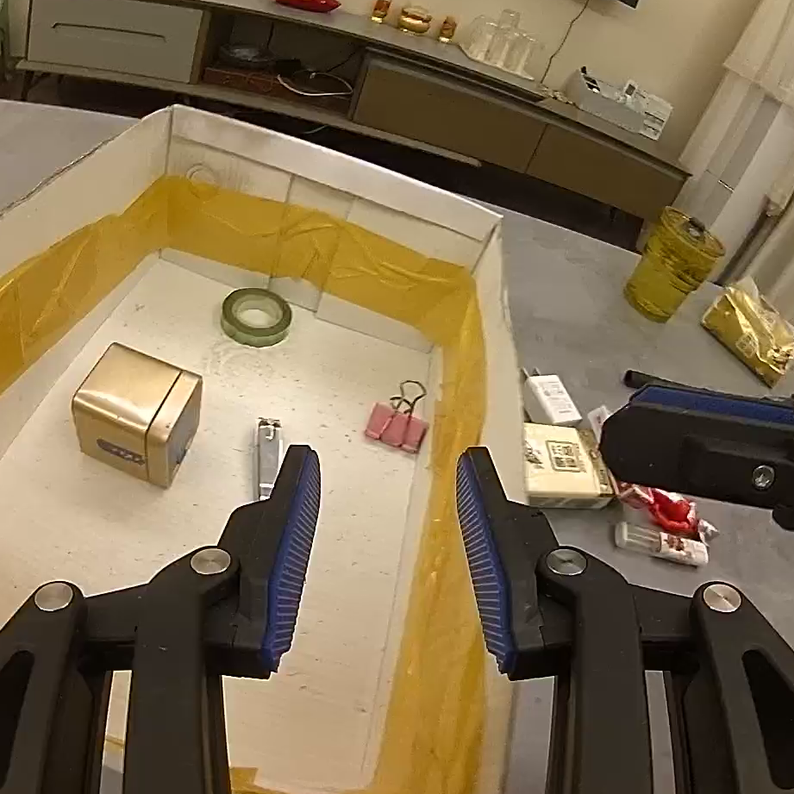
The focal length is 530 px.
(1) Looking at the picture, what's the actual width of the tape roll?
A. 12 mm
B. 19 mm
C. 47 mm
D. 30 mm
Solution: C
(2) Not the pixel distance, the real one: how far is the gold card case at [134, 409] from the tape roll at [254, 312]?
A. 249 mm
B. 144 mm
C. 83 mm
D. 431 mm
Solution: B
(3) In terms of distance to the camera, which is greater: the tape roll or the gold card case at [134, 409]?
A. the gold card case
B. the tape roll
Solution: B
